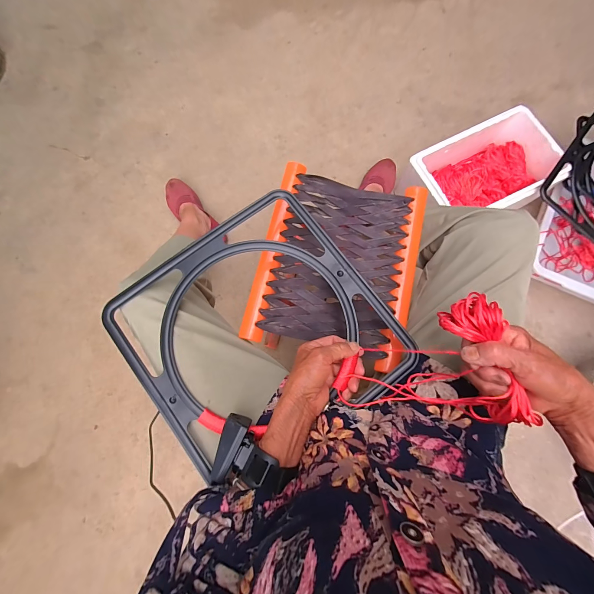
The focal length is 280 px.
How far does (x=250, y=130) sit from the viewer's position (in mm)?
881

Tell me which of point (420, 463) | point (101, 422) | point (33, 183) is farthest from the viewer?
point (33, 183)

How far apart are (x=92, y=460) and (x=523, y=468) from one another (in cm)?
105.4

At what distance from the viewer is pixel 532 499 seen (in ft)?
2.123

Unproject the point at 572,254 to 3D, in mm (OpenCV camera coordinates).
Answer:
(766, -119, 768)

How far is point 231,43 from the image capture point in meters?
0.972

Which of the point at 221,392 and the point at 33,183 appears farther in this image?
the point at 33,183

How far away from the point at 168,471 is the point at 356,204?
77.4 centimetres

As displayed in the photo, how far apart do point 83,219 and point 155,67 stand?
1.924 feet

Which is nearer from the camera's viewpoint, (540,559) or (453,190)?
(540,559)

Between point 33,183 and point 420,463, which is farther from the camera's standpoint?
point 33,183

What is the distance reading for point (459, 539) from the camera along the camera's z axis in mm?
172

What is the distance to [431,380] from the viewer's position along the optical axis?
1.241ft

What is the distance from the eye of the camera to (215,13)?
1023mm

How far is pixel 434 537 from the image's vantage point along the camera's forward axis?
178 mm

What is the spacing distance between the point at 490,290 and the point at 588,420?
177 mm

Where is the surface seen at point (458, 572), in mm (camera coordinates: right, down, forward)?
(91, 155, 156)

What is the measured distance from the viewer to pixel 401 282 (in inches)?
17.57

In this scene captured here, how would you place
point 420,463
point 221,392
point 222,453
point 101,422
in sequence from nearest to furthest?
point 420,463
point 222,453
point 221,392
point 101,422

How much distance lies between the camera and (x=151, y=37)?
0.994m

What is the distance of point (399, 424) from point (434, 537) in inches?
5.46

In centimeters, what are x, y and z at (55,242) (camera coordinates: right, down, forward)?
(-70.7, -16.1, 81.0)

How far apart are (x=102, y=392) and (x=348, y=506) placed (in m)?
0.747
